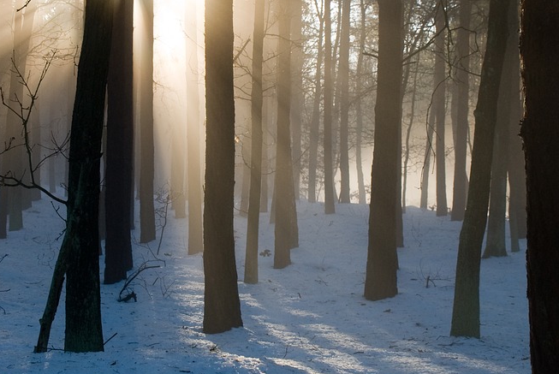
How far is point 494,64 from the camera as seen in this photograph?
8.62 metres

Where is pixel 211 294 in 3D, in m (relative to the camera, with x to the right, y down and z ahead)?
(-0.93, 1.44, 8.46)

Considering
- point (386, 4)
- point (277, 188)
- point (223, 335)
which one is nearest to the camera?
point (223, 335)

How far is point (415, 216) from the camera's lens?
24.2m

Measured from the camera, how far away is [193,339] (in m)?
8.21

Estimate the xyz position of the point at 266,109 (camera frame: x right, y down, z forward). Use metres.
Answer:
(-0.77, -4.52, 35.36)

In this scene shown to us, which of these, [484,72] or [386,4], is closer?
[484,72]

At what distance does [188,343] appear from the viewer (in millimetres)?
7861

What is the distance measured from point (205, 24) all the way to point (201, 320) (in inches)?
183

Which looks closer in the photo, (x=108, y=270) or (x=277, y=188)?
(x=108, y=270)

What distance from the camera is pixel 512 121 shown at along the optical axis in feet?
55.6

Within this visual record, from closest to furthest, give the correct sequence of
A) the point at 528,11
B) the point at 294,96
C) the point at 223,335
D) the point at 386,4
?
the point at 528,11
the point at 223,335
the point at 386,4
the point at 294,96

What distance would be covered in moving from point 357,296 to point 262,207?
1618cm

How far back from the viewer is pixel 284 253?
1580cm

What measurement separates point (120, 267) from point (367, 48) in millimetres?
23931

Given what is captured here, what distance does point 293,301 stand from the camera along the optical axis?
41.2 feet

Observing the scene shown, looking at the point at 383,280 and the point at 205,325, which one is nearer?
the point at 205,325

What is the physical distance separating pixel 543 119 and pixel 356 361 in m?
5.02

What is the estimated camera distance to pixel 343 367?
307 inches

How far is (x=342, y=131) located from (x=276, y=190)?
43.8ft

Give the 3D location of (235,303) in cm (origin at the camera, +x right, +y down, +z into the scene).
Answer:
(-61, 157, 860)

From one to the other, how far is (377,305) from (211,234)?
16.1ft

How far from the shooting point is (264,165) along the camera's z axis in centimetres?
3622
